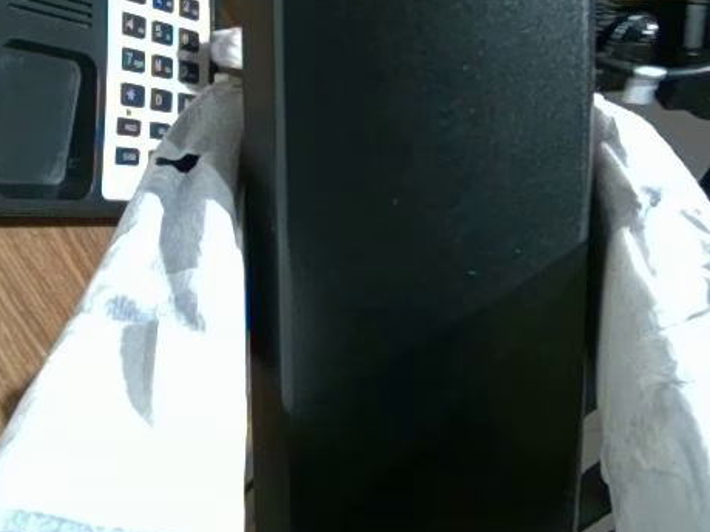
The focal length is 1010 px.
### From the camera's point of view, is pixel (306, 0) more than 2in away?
yes

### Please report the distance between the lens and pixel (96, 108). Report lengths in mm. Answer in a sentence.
Pixel (96, 108) lies at roughly 401mm from the camera.

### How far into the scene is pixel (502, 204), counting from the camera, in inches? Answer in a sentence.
In camera coordinates, pixel (502, 204) has a depth of 3.9in.

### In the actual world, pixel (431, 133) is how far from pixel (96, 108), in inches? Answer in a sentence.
The distance from pixel (431, 133) to pixel (96, 108) is 12.9in.

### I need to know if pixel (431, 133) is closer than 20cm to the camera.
yes

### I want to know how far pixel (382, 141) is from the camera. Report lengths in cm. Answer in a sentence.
Measured from the camera, pixel (382, 141) is 9.6cm away.

